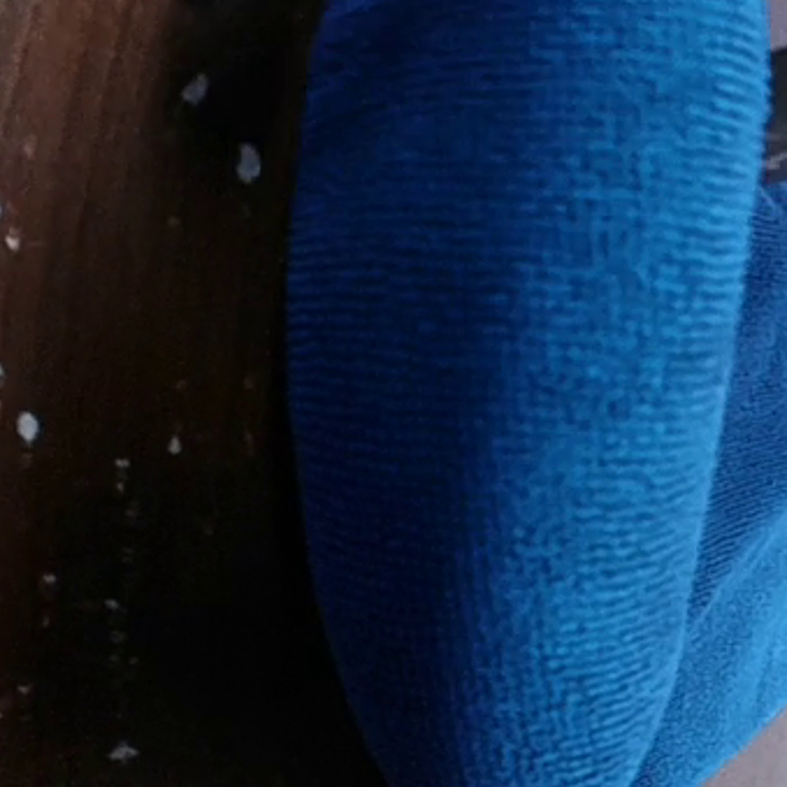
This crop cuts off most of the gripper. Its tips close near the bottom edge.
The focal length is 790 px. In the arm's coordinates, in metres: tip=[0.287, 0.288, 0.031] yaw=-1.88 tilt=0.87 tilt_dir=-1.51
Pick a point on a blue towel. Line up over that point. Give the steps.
Blue towel: at (597, 537)
Spot straight below the gripper: (406, 702)
Error right in the image ≈ -0.017 m (measured parallel to the ground, though from here the point appears right of the landing spot)
Error up in the image ≈ 0.045 m
Image right, in the arm's axes = (cos(yaw), sin(yaw)) = (cos(-1.88), sin(-1.88)) = (-0.304, -0.953)
Image up, in the arm's axes = (-sin(yaw), cos(yaw)) = (0.953, -0.304)
Move = error right * image right + error up * image up = -0.017 * (-0.304, -0.953) + 0.045 * (0.953, -0.304) = (0.048, 0.003) m
Goal = tip + move = (0.287, 0.288) + (0.048, 0.003) = (0.335, 0.291) m
Length of the move = sqrt(0.048^2 + 0.003^2) = 0.048 m
Already lined up (within 0.02 m)? 0.048 >= 0.02, so no
